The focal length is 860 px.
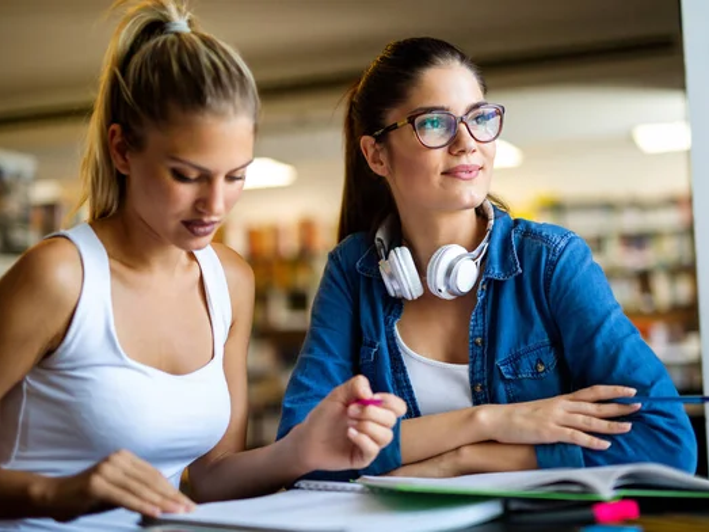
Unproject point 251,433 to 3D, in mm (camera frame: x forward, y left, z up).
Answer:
(8063, 965, -1569)

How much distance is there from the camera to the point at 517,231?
145 centimetres

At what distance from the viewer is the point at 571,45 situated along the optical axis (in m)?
5.68

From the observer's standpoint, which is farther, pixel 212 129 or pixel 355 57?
pixel 355 57

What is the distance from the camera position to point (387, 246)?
5.04 ft

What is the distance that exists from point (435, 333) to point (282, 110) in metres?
5.53

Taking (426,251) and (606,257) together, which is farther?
(606,257)

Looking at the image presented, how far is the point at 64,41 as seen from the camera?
5.69m

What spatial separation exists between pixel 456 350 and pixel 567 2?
4.16 metres

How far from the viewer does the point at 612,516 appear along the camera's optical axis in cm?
86

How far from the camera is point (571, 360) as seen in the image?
1.32 meters

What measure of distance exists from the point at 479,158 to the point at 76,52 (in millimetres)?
5146

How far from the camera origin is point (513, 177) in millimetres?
9198

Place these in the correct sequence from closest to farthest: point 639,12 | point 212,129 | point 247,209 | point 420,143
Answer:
1. point 212,129
2. point 420,143
3. point 639,12
4. point 247,209

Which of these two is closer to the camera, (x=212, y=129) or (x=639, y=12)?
(x=212, y=129)

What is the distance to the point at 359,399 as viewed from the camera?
3.59 ft

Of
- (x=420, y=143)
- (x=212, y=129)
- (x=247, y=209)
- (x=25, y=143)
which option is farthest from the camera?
(x=247, y=209)

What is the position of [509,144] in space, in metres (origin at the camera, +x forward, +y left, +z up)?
(7.65, -1.38, 1.09)

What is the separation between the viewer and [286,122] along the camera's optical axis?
705cm

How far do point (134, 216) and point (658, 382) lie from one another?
0.83m

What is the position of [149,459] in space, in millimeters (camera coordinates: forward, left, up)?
(1313, 311, -294)

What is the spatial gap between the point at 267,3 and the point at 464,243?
3.93 meters

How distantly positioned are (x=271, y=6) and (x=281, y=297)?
14.0 ft
